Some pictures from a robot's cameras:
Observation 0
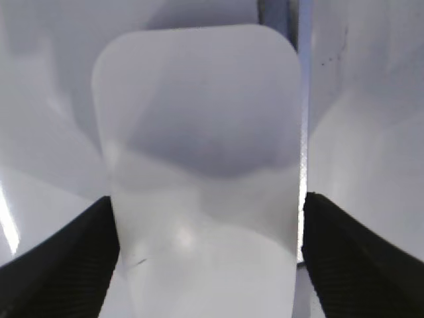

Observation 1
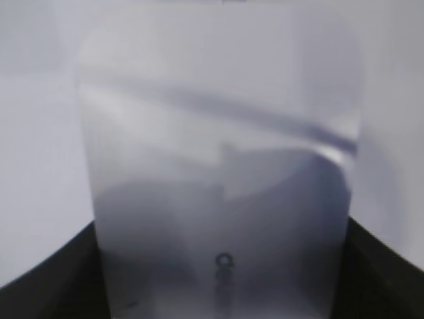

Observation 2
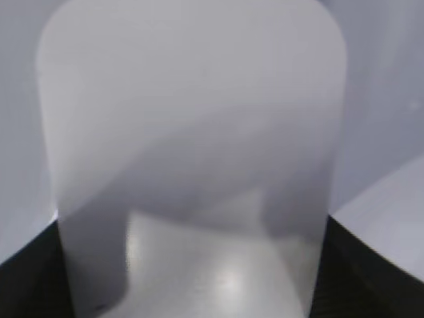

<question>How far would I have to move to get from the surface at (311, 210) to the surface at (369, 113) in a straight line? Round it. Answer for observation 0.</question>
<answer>Approximately 6 centimeters.</answer>
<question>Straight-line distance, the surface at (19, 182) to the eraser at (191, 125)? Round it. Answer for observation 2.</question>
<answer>Approximately 8 centimeters.</answer>
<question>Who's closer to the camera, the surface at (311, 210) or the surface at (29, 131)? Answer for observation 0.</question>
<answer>The surface at (311, 210).</answer>
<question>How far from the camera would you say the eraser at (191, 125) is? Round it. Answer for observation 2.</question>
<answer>Approximately 8 centimeters.</answer>
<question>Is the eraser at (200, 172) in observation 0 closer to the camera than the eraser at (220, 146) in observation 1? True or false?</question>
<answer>False.</answer>
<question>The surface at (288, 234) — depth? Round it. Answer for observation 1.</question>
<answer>Approximately 9 centimeters.</answer>
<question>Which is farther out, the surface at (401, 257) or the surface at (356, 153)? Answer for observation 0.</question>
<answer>The surface at (356, 153).</answer>
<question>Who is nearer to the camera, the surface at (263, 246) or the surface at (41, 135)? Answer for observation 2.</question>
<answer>The surface at (263, 246).</answer>
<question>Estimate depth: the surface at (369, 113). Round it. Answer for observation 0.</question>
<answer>Approximately 14 centimeters.</answer>
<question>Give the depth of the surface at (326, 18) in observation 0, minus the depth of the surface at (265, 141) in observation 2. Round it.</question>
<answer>4 centimeters.</answer>
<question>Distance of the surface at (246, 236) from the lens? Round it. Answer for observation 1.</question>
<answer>Approximately 9 centimeters.</answer>
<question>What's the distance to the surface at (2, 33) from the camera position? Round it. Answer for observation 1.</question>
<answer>Approximately 33 centimeters.</answer>
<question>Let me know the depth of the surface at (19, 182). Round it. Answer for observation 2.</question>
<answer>Approximately 13 centimeters.</answer>
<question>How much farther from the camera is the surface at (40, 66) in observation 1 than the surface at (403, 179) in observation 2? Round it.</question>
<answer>20 centimeters.</answer>
